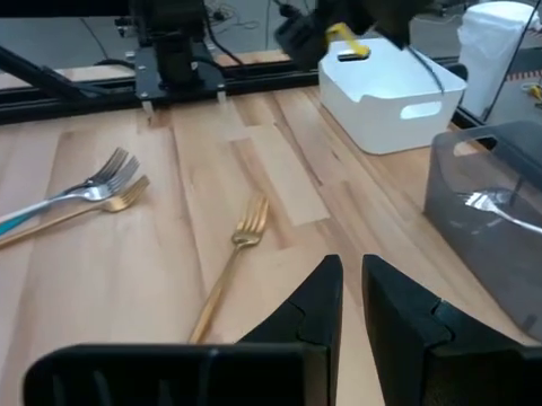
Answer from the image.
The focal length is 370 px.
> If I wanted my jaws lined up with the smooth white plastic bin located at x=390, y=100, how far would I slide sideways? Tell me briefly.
Probably 67 millimetres right.
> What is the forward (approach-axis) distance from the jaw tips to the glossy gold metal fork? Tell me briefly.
Roughly 177 millimetres ahead of the tips.
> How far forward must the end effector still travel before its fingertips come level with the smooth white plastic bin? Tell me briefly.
336 millimetres along the approach axis.
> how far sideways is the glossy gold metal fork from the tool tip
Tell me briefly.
92 millimetres left, roughly.
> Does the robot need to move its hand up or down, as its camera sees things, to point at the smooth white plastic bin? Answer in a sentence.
Shift up.
